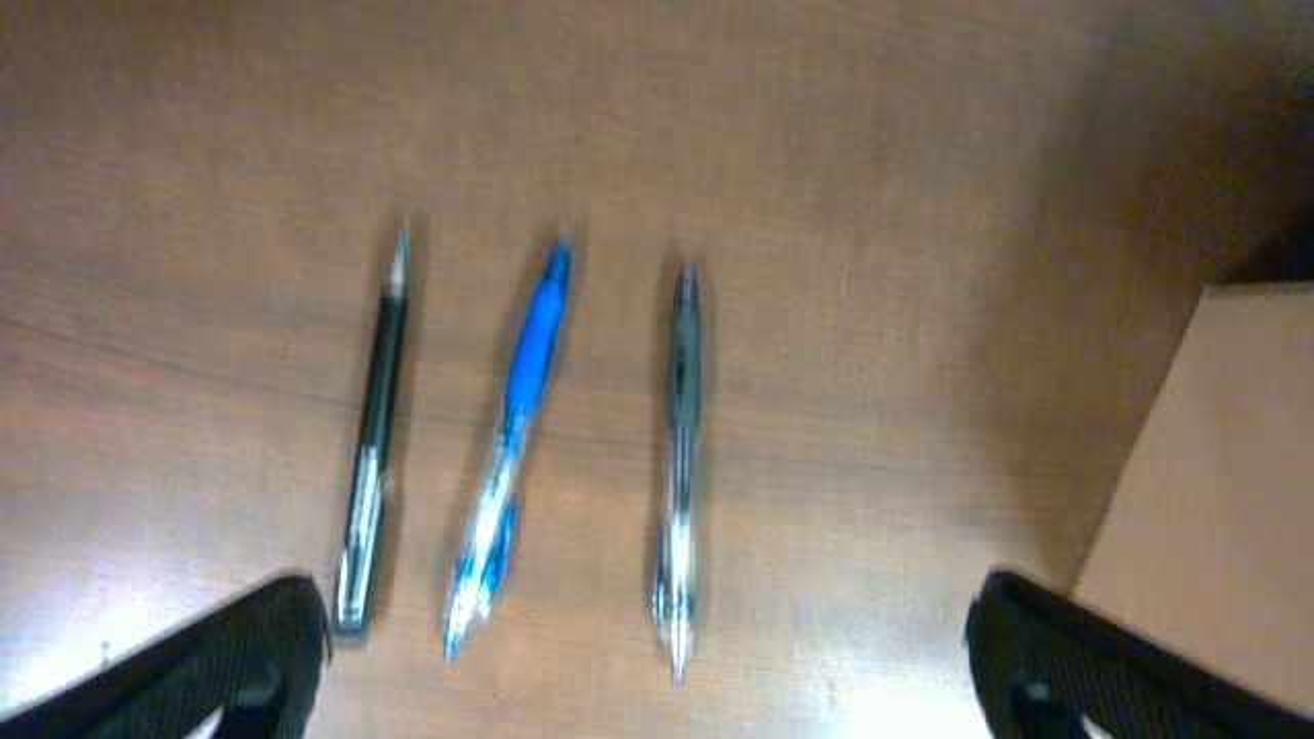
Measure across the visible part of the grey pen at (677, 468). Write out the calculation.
Real size ~ 14.2 cm
Edge pixels: (672, 668), (684, 267)
Size in pixels = sqrt((684 - 672)**2 + (668 - 267)**2) = 401 px
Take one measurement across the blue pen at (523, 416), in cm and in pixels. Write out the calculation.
Real size ~ 14.4 cm
Edge pixels: (456, 655), (570, 252)
Size in pixels = sqrt((570 - 456)**2 + (655 - 252)**2) = 419 px
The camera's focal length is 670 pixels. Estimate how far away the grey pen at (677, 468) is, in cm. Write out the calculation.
Depth = focal length * real size / size in pixels = 670 * 14.2 / 401 = 23.7 cm
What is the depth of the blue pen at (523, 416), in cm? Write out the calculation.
Depth = focal length * real size / size in pixels = 670 * 14.4 / 419 = 23.0 cm
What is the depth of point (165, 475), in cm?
21.6
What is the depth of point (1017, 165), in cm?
24.1
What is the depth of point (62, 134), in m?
0.207
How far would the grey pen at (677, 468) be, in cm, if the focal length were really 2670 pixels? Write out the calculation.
Depth = focal length * real size / size in pixels = 2670 * 14.2 / 401 = 94.5 cm
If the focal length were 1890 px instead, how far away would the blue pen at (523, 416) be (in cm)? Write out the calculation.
Depth = focal length * real size / size in pixels = 1890 * 14.4 / 419 = 65.0 cm
